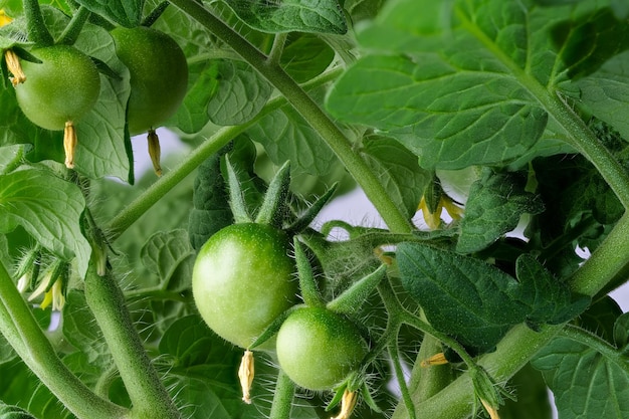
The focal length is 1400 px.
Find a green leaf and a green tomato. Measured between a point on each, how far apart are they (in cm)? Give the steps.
Green leaf: pixel (461, 294), depth ~ 36.7 cm
Green tomato: pixel (244, 280), depth ~ 36.1 cm
Difference in the image plane ~ 5.7 cm
Depth difference = 36.7 - 36.1 = 0.6 cm
Total distance = sqrt(difference in the image plane**2 + depth difference**2) = sqrt(5.7**2 + 0.6**2) = 5.7 cm
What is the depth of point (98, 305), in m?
0.402
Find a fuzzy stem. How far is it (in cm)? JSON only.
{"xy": [194, 164], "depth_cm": 45.5}
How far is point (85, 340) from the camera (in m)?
0.483
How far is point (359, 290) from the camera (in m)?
0.352
